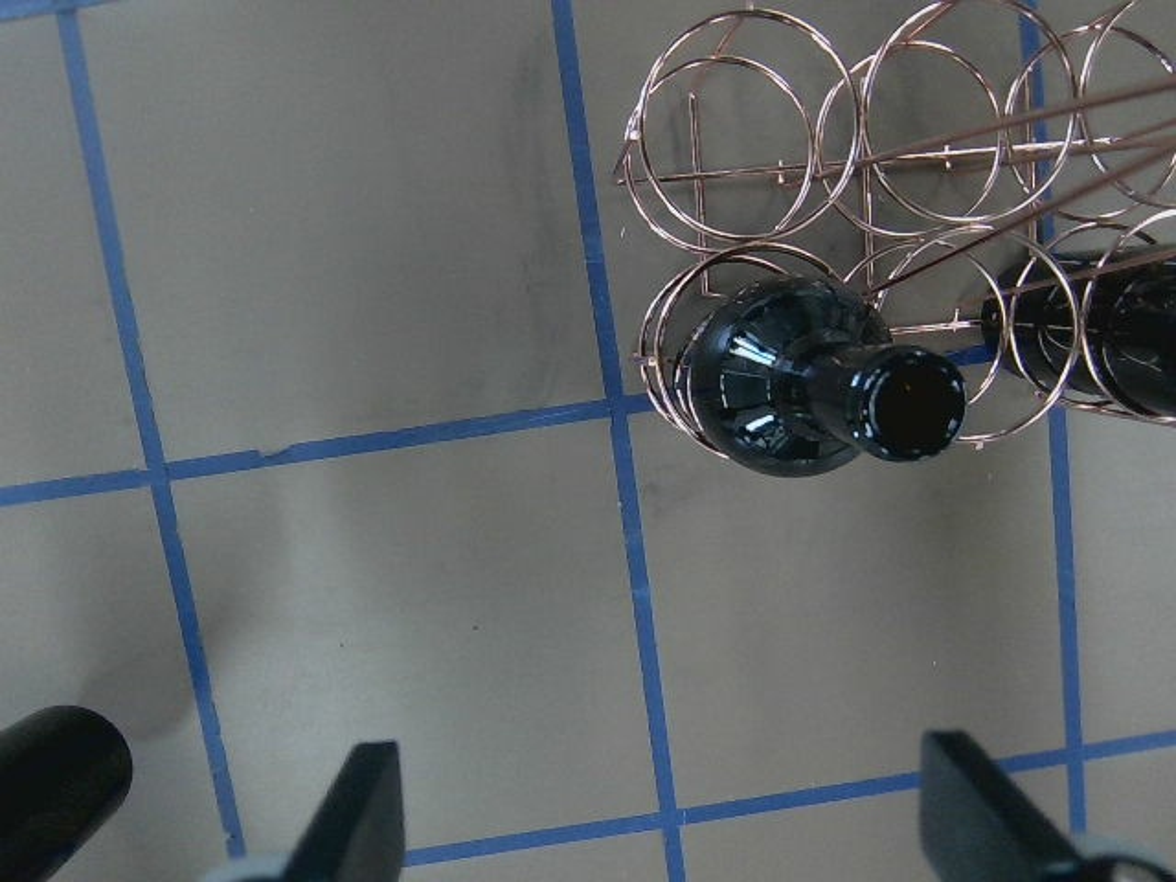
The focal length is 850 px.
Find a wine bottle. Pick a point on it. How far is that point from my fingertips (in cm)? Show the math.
Where the fingertips would meet: at (656, 754), depth ≈ 16.0 cm
Wine bottle: at (794, 377), depth ≈ 25.9 cm
Ahead = object depth - fingertip depth = 25.9 - 16.0 = 9.9 cm
Right of the fingertips ≈ 4.9 cm
Down from the fingertips ≈ -7.8 cm
Distance = sqrt(ahead^2 + right^2 + down^2) = sqrt(9.9^2 + 4.9^2 + (-7.8)^2) = 13.5 cm
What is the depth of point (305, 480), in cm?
45.0
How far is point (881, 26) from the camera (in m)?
0.429
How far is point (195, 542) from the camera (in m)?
0.452
